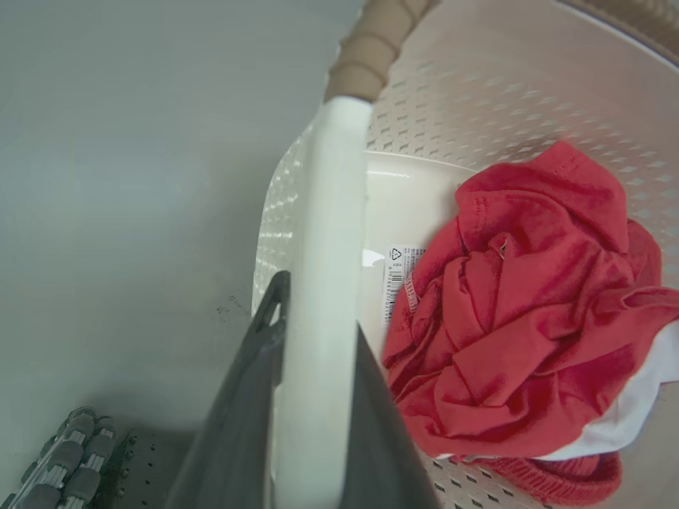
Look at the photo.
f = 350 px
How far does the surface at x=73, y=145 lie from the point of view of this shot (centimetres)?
27.3 centimetres
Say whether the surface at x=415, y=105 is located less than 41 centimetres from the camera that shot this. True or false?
true
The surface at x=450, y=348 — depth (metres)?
0.205 metres
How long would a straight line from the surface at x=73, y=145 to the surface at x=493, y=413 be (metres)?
0.363 metres
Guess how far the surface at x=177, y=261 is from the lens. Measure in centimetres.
31.4 centimetres
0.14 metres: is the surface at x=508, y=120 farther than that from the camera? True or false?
true
